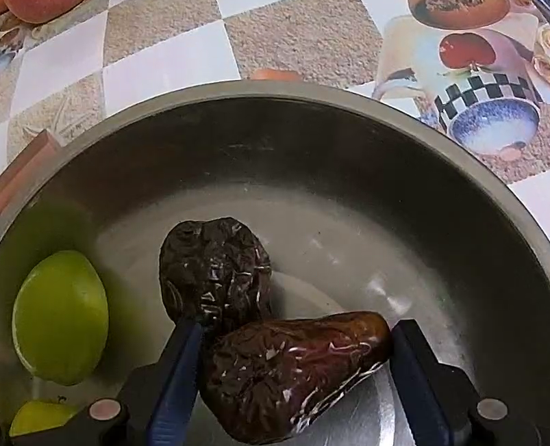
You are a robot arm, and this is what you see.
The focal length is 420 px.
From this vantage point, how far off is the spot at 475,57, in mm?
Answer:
161 mm.
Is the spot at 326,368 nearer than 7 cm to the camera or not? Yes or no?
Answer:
No.
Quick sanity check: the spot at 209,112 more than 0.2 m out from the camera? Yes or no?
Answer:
No.
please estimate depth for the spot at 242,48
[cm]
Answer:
18.2 cm.
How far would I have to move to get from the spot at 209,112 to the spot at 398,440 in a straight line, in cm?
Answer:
13.5 cm.
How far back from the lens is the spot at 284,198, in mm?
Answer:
159 mm.
